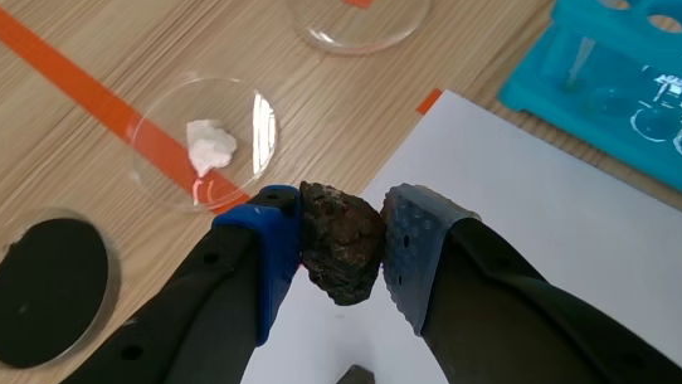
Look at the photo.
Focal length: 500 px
direction to move the dark brown mineral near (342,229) to reach the paper near (609,243), left or right: right
the dark brown mineral is the destination; in depth from the camera, the paper near (609,243) goes closer
